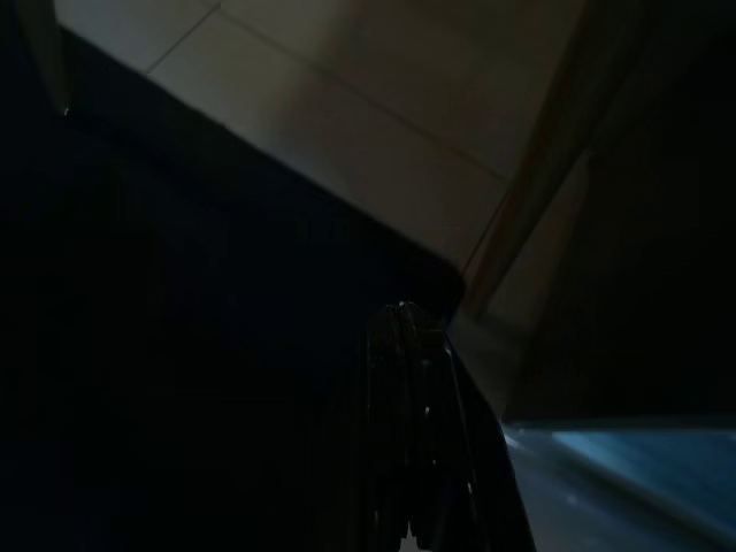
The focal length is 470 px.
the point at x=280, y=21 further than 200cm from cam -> Nope
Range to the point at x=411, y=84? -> Around 86.6cm
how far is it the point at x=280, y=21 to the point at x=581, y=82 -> Around 68.4cm
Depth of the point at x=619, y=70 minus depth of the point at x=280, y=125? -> Around -44.4cm
